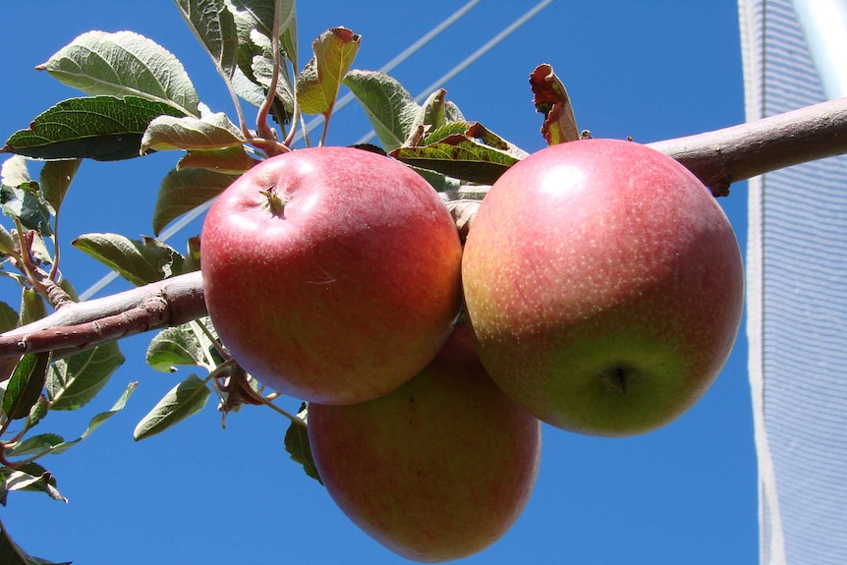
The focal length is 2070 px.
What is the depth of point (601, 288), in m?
0.55
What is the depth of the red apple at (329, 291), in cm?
56.2
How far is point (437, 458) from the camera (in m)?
0.61
